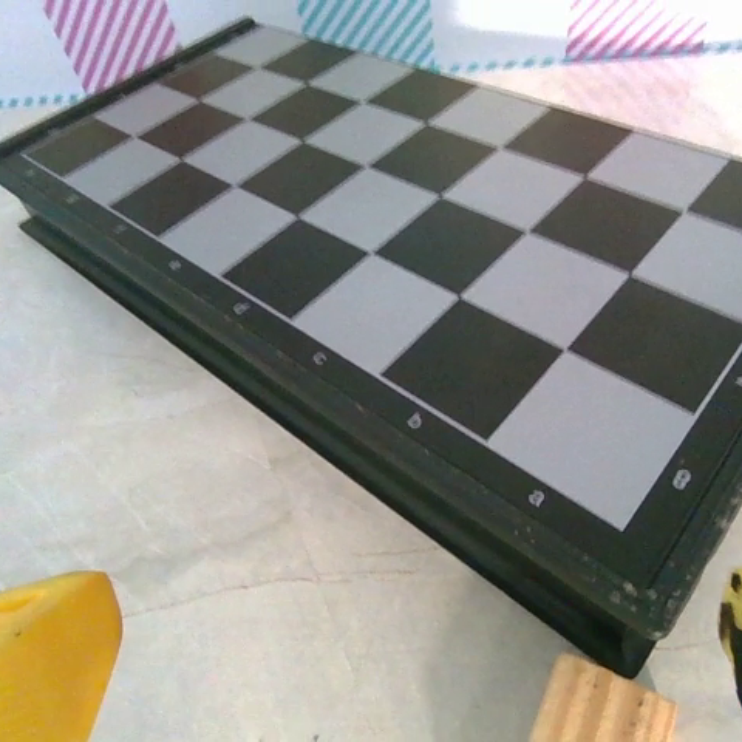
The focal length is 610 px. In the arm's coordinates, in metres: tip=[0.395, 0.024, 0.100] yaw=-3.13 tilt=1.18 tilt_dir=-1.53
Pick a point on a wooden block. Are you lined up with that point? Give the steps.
Wooden block: at (602, 708)
Spot straight below the gripper: (447, 726)
Offset right in the image ≈ 0.039 m
Offset up in the image ≈ 0.000 m
Image right, in the arm's axes = (cos(yaw), sin(yaw)) = (cos(-3.13), sin(-3.13)) = (-1.000, -0.012)
Image up, in the arm's axes = (-sin(yaw), cos(yaw)) = (0.012, -1.000)
Move = offset right * image right + offset up * image up = 0.039 * (-1.000, -0.012) + 0.000 * (0.012, -1.000) = (-0.039, 0.000) m
Goal = tip + move = (0.395, 0.024) + (-0.039, 0.000) = (0.356, 0.024) m
Length of the move = sqrt((-0.039)^2 + 0.000^2) = 0.039 m
Lined up (within 0.02 m)? 0.039 >= 0.02, so no
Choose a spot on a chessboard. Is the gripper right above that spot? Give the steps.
Chessboard: at (447, 263)
Spot straight below the gripper: (447, 726)
Offset right in the image ≈ 0.010 m
Offset up in the image ≈ 0.133 m
Image right, in the arm's axes = (cos(yaw), sin(yaw)) = (cos(-3.13), sin(-3.13)) = (-1.000, -0.012)
Image up, in the arm's axes = (-sin(yaw), cos(yaw)) = (0.012, -1.000)
Move = offset right * image right + offset up * image up = 0.010 * (-1.000, -0.012) + 0.133 * (0.012, -1.000) = (-0.008, -0.133) m
Goal = tip + move = (0.395, 0.024) + (-0.008, -0.133) = (0.387, -0.109) m
Length of the move = sqrt((-0.008)^2 + (-0.133)^2) = 0.133 m
Lined up (within 0.02 m)? 0.133 >= 0.02, so no
